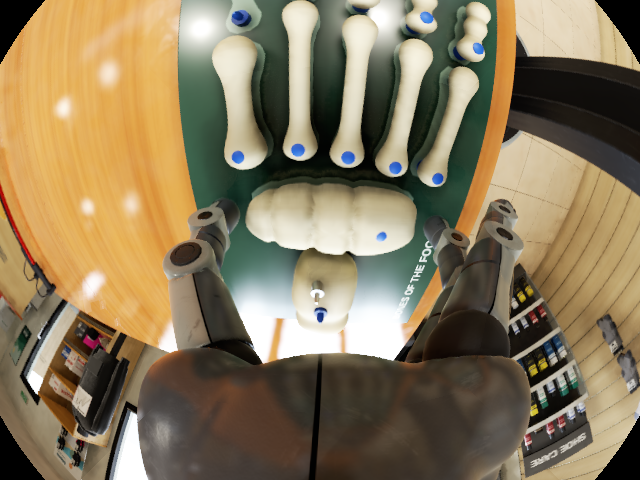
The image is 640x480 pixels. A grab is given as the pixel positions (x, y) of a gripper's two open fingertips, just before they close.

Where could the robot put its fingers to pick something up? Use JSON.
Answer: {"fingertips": [[421, 115], [460, 133]]}

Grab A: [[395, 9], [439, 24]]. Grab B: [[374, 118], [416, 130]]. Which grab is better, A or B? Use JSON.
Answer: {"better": "B", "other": "misses"}

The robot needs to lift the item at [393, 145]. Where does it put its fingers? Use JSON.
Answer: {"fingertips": [[374, 100], [423, 114]]}

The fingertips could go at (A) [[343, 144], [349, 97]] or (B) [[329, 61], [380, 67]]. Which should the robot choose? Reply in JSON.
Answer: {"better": "B", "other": "too_narrow"}

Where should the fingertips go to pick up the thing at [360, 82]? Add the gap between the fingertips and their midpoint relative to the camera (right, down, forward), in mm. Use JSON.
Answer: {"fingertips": [[325, 88], [379, 95]], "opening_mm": 35, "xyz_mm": [21, -94, 116]}

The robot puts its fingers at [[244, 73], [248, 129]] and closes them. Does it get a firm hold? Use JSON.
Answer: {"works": false, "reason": "too_narrow"}

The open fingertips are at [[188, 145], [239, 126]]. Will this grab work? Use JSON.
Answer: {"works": false, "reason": "finger_hits_object"}

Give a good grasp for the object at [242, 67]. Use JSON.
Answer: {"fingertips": [[220, 106], [274, 97]]}

